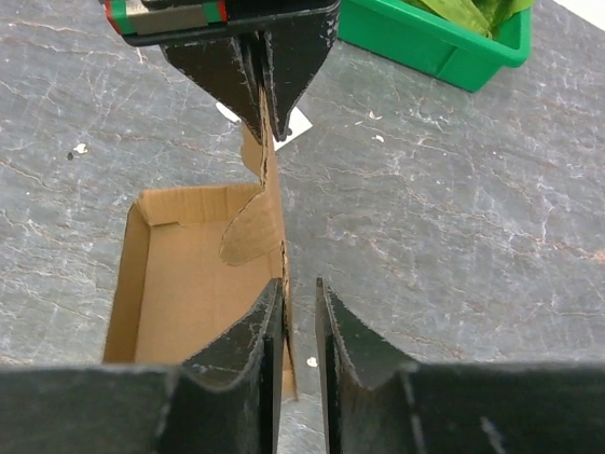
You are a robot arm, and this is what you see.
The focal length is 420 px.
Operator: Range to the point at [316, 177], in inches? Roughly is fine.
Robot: 13 in
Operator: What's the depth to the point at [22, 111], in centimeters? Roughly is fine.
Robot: 31 cm
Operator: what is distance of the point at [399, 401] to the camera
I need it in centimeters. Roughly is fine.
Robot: 4 cm
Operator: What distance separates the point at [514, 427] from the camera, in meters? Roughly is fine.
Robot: 0.03 m
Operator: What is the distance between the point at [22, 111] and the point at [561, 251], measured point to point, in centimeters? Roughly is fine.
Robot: 45 cm
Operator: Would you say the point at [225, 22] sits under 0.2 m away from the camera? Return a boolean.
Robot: True
